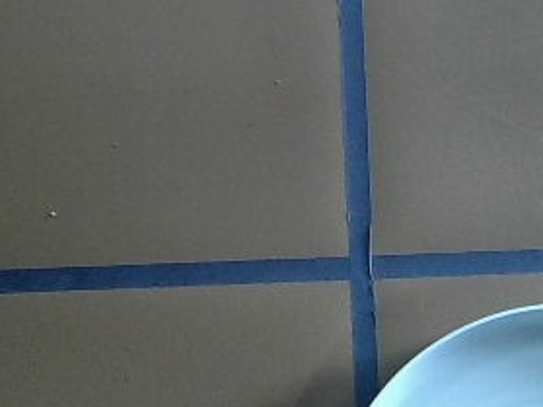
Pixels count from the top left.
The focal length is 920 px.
The distance from the camera to the spot at [417, 170] is 39.3 centimeters.
Relative to the camera, the spot at [220, 80] sits at a depth of 38.8 centimeters.
Taking depth into account, the spot at [82, 337] and the spot at [534, 43] are 22.7 centimeters apart.
The spot at [220, 80] and the spot at [296, 162] sit about 4.7 centimeters from each other.
The camera sees the spot at [82, 337] at a depth of 37.9 centimeters.
Measured in 3D, the distance from the spot at [218, 263] to the spot at [417, 170] is 9.2 centimeters.
The distance between the lens and the spot at [296, 162] is 38.9 centimeters.
